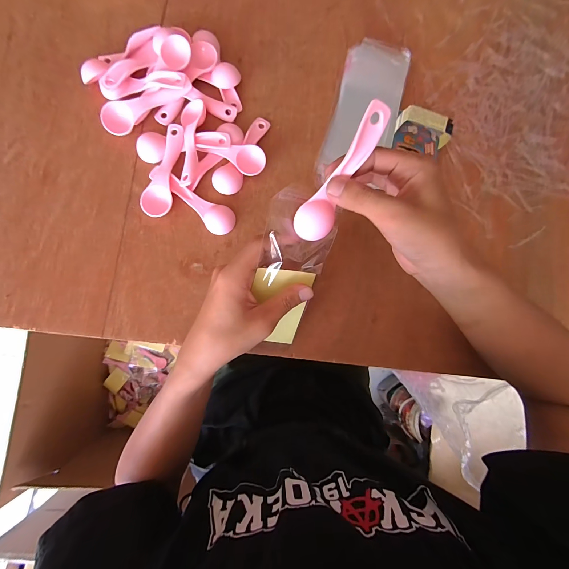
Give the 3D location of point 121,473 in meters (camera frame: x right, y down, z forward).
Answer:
(-0.181, 0.211, 0.303)

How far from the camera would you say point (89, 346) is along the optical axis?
0.942 metres

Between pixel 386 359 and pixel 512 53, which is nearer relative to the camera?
pixel 386 359

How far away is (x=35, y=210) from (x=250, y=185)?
0.813 ft

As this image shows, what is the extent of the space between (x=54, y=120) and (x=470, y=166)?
536mm

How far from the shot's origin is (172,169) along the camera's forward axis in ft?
1.043

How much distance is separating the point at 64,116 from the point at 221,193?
209 mm

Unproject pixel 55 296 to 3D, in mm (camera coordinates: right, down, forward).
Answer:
(-256, 14, 304)

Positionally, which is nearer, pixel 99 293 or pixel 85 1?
pixel 99 293

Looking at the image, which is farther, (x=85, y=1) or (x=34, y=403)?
(x=34, y=403)

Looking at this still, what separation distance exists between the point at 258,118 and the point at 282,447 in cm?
43.6

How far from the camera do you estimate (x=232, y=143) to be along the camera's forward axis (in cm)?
33.0

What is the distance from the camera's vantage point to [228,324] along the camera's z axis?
0.231 m

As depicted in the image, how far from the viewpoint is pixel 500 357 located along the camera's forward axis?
278mm

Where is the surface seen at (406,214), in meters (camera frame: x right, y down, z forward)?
(0.086, -0.049, 0.194)

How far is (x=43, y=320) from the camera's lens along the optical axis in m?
0.299

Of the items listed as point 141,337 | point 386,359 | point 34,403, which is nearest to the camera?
point 141,337

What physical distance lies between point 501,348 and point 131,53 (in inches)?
20.60

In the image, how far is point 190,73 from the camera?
331 mm

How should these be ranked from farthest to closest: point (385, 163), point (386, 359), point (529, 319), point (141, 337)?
point (386, 359), point (141, 337), point (529, 319), point (385, 163)

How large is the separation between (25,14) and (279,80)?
324 millimetres

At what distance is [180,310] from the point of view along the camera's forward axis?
31.6cm

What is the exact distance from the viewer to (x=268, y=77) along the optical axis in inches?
14.28
